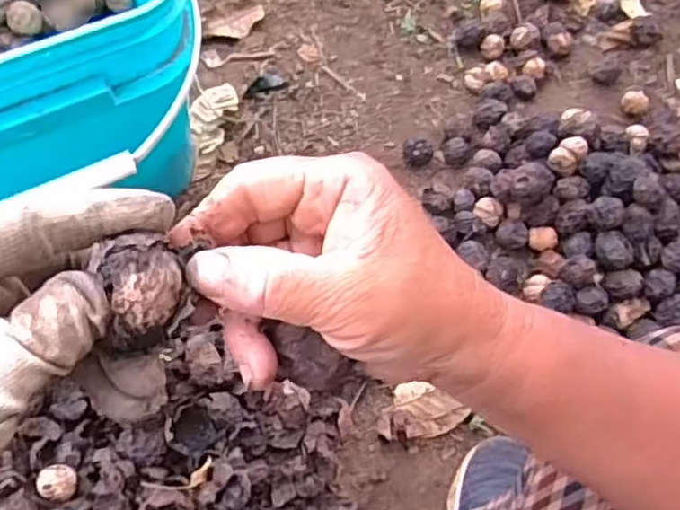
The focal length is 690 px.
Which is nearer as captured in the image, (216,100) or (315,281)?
(315,281)

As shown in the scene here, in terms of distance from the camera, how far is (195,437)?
0.66 metres

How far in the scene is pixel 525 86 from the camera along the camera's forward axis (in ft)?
3.23

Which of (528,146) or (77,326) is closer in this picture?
(77,326)

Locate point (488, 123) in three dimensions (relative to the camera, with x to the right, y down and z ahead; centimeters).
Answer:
(19.9, -17.7, 92.3)

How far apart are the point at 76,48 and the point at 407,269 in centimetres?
38.8

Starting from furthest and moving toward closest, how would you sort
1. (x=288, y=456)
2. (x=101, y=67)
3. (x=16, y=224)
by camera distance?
(x=288, y=456), (x=101, y=67), (x=16, y=224)

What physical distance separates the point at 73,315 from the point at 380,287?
101 mm

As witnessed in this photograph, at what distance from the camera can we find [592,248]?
0.82 metres

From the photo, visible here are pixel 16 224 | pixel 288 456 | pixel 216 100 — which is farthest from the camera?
pixel 216 100

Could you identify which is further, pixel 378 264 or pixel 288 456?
pixel 288 456

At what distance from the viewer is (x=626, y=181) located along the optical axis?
829 millimetres

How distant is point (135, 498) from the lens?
2.024ft

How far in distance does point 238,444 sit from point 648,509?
471mm

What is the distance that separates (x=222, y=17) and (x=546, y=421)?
2.801 ft

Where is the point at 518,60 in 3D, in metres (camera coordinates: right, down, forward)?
(0.267, -0.290, 1.027)

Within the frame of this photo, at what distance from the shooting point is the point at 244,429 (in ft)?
2.27

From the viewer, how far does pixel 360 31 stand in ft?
3.35

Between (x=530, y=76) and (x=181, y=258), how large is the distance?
0.87m

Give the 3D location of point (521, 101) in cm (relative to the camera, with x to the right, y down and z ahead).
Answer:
(26.1, -22.0, 99.1)

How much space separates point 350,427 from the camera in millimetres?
731

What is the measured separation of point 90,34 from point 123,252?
0.35 meters

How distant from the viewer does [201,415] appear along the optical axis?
66.5 cm
